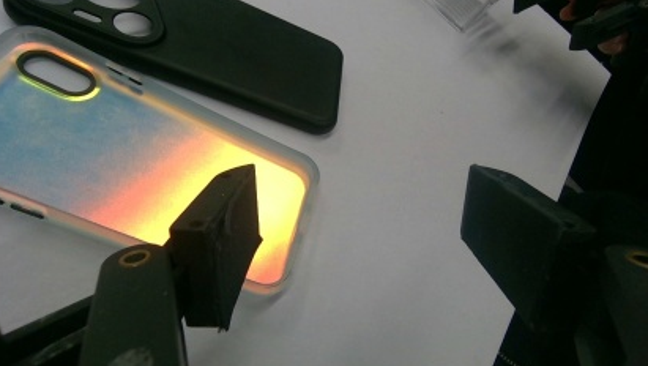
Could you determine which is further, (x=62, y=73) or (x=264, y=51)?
(x=264, y=51)

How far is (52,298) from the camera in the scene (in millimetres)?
117

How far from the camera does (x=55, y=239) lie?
0.125 meters

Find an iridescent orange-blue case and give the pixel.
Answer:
(111, 153)

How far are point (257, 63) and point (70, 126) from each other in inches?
3.79

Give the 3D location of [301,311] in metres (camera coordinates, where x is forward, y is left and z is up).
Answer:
(0.149, 0.010, -0.056)

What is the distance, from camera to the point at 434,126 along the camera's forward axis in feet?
0.823

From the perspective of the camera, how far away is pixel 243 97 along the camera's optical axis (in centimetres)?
18.2

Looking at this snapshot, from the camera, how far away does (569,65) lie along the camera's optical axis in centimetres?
42.1

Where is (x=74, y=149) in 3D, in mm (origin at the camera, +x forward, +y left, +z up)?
(142, 104, 14)

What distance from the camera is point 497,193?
0.090 metres

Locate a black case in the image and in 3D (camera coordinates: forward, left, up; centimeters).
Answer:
[229,49], at (19.0, 5.2, 7.4)

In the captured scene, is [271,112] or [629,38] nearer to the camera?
[271,112]

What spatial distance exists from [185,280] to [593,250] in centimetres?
8.5

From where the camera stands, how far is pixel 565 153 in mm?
316

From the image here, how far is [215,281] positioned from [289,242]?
90mm

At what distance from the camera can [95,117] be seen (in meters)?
0.151

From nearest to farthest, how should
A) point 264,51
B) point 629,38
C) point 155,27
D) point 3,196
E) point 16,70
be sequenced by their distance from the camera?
point 3,196
point 16,70
point 155,27
point 264,51
point 629,38
